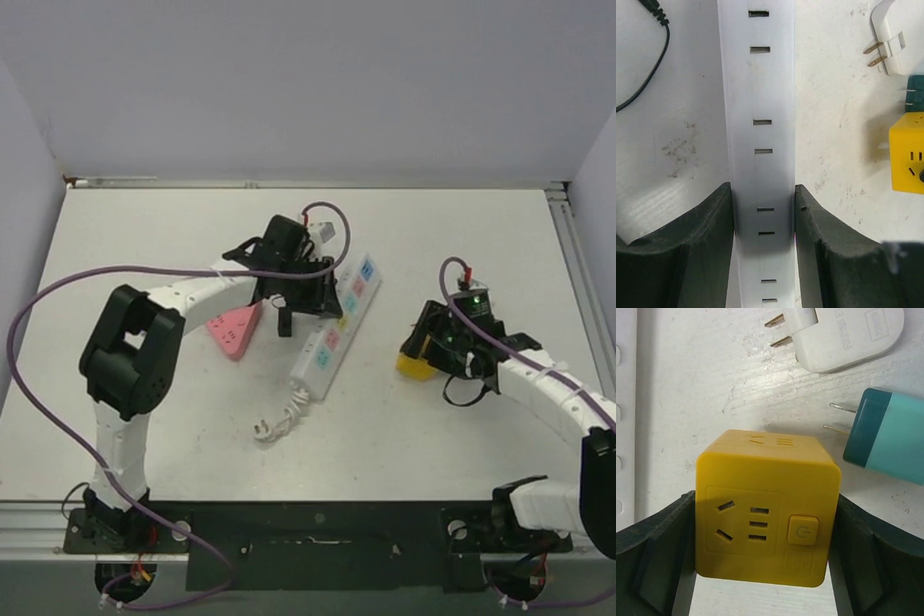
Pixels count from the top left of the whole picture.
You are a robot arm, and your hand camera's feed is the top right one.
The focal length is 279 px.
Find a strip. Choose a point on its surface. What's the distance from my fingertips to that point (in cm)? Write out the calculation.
Where the fingertips would meet: at (764, 189), depth ~ 14.9 cm
Strip: at (762, 129), depth ~ 12.0 cm
Ahead = object depth - fingertip depth = 12.0 - 14.9 = -2.9 cm
Right of the fingertips ~ 0.0 cm
Down from the fingertips ~ -2.9 cm
Straight-line distance = sqrt(ahead**2 + right**2 + down**2) = sqrt((-2.9)**2 + 0.0**2 + (-2.9)**2) = 4.1 cm
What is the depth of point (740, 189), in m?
0.127
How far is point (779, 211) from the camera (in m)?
0.132
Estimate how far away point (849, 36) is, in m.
0.227
